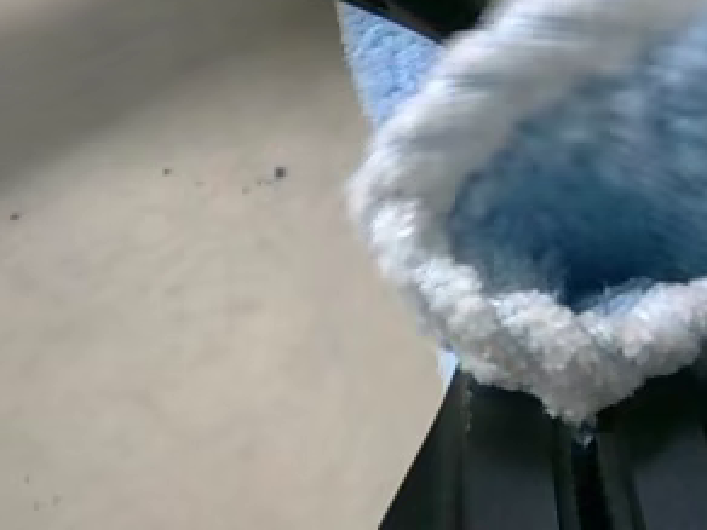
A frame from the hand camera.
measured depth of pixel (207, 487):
7 in
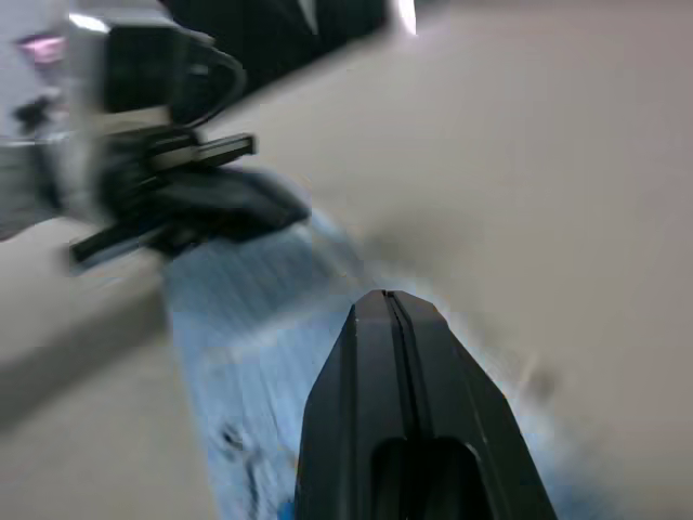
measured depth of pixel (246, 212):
7 in
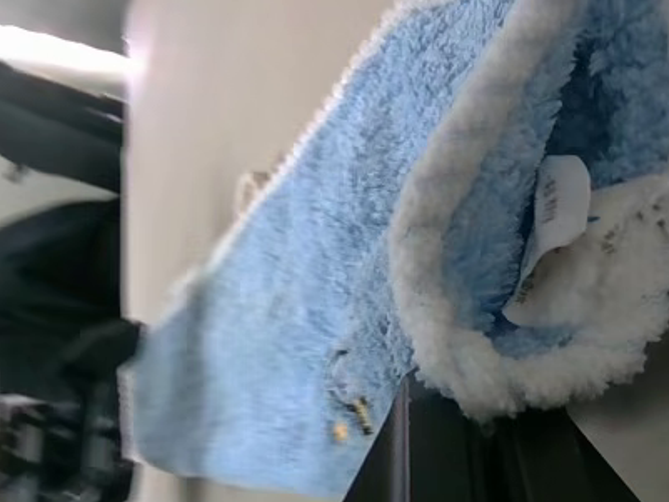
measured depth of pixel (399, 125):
5 in
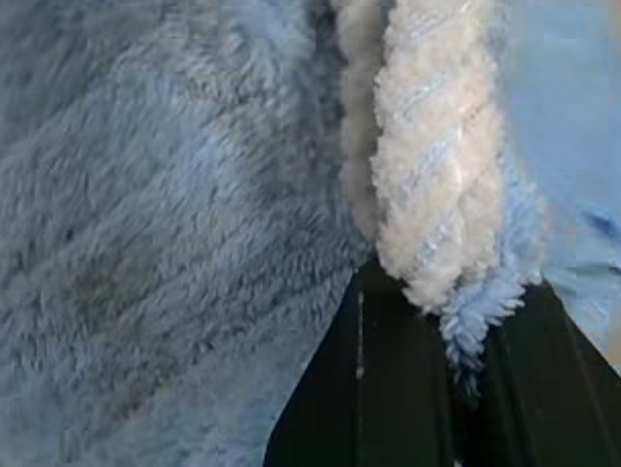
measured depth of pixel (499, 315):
3 in
